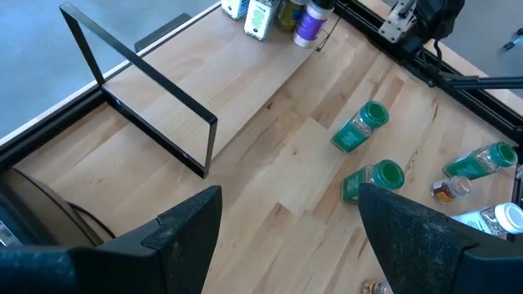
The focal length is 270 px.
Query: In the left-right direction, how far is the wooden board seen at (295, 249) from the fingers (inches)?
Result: 1.5 in to the right
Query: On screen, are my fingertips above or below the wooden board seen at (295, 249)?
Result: above
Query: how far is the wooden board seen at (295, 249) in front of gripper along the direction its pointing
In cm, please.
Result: ~23.0 cm
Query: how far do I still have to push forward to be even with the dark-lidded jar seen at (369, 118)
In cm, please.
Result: ~30.9 cm
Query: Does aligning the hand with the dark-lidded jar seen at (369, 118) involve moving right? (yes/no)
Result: yes
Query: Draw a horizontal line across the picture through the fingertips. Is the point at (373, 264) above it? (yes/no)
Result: no
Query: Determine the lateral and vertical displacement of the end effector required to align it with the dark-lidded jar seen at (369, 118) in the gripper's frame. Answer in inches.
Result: 6.1 in to the right, 1.6 in down
